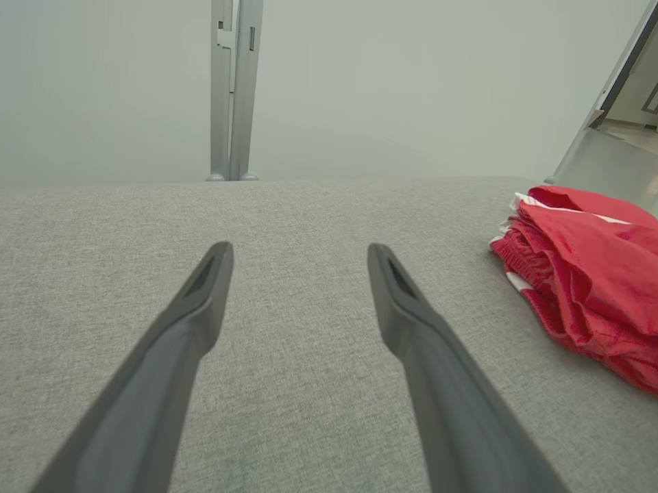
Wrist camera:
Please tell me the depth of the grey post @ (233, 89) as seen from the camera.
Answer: Relative to the camera, the grey post @ (233, 89) sits at a depth of 56.2 cm.
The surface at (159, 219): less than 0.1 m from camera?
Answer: No
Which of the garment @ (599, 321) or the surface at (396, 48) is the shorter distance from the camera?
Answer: Of the garment @ (599, 321) and the surface at (396, 48), the shallower in depth is the garment @ (599, 321).
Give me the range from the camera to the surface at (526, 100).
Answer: In this image, the depth of the surface at (526, 100) is roughly 86.2 cm.
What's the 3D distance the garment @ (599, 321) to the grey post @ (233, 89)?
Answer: From the garment @ (599, 321) to the grey post @ (233, 89) it is 57.5 cm.
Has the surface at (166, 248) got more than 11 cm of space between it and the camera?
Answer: Yes
